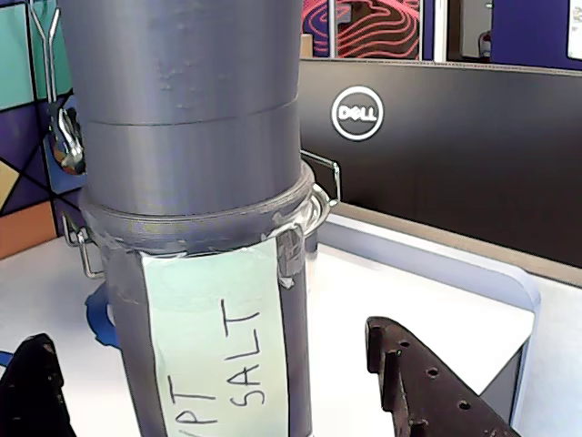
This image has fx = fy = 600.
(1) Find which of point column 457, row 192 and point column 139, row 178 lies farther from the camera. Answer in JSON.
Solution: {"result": "point column 457, row 192"}
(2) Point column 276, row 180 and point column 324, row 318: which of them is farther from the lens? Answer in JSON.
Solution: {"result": "point column 324, row 318"}
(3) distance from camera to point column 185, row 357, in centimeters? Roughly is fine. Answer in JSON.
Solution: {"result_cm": 11}
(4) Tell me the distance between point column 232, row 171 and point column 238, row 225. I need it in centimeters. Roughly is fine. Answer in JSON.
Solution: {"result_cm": 1}
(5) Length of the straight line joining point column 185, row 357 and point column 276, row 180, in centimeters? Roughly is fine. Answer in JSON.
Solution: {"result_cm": 4}
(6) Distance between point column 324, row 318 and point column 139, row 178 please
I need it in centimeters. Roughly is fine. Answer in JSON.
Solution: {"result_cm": 15}
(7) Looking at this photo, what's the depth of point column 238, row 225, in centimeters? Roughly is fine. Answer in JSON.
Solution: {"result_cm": 10}
